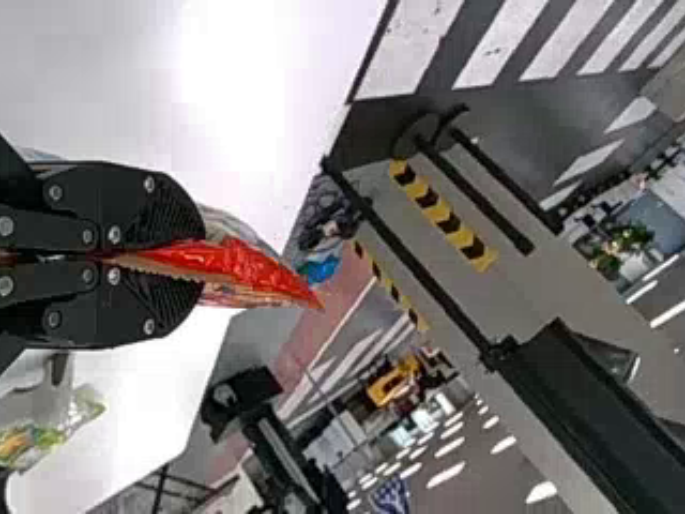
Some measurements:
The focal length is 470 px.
1. Determine whether pixel 501,472 is positioned at a distance of less than 400 centimeters from the camera. Answer yes or no.
No.
2. Determine whether pixel 630,63 is positioned at a distance of less than 200 centimeters from the camera. Answer yes or no.
No.
3. Determine whether pixel 628,142 is positioned at a distance of less than 2000 centimeters from the camera. Answer yes or no.
Yes.
4. Determine whether pixel 337,343 is positioned at a distance of less than 300 centimeters from the camera. Answer yes or no.
No.
5. Determine whether pixel 623,452 is positioned at a distance of less than 300 centimeters from the camera. Answer yes or no.
Yes.
